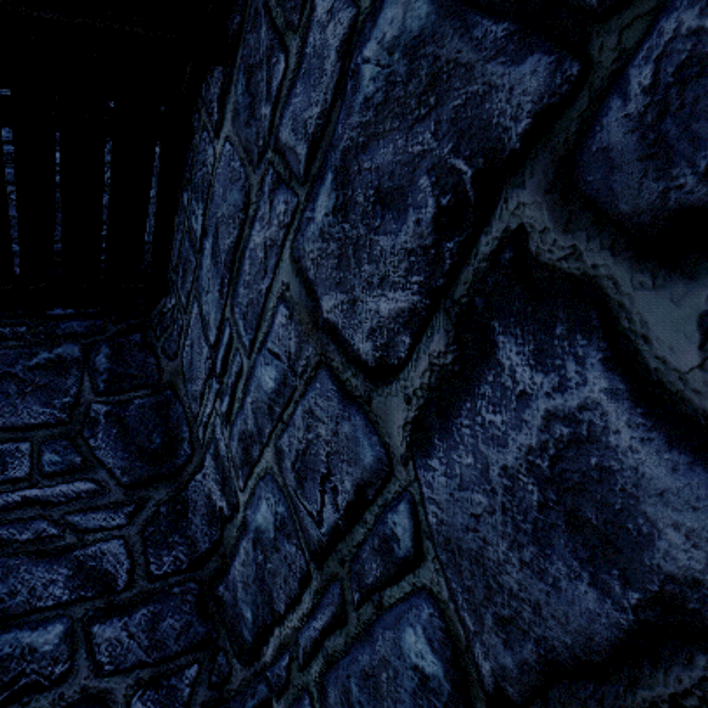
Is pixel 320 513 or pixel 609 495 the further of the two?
pixel 320 513

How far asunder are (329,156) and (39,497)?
301cm

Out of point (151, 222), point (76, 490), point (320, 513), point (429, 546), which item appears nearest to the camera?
point (429, 546)

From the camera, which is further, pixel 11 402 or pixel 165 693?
pixel 11 402

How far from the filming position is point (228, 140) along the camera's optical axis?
2.78 m

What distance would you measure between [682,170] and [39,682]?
11.7 ft

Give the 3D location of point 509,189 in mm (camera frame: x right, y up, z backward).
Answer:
(317, 346, -1199)

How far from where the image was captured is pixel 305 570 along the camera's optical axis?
2253 mm

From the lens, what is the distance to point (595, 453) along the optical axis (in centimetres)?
107

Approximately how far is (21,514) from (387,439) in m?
2.88

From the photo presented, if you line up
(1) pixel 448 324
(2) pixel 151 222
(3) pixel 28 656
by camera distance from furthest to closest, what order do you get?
(2) pixel 151 222
(3) pixel 28 656
(1) pixel 448 324

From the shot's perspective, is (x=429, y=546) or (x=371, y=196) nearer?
(x=429, y=546)

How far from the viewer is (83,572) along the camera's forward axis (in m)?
3.29

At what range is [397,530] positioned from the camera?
1.65 metres

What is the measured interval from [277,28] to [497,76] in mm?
1348

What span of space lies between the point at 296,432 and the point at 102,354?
283cm

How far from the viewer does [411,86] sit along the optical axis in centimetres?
145

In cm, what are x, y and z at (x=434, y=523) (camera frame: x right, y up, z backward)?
(20, -44, -150)

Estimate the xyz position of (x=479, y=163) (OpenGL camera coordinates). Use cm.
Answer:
(27, 43, -127)

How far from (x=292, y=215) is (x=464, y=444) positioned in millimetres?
1187

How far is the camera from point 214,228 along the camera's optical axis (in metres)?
3.09

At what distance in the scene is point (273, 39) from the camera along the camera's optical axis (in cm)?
220

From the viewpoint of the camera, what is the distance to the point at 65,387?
4.06 metres
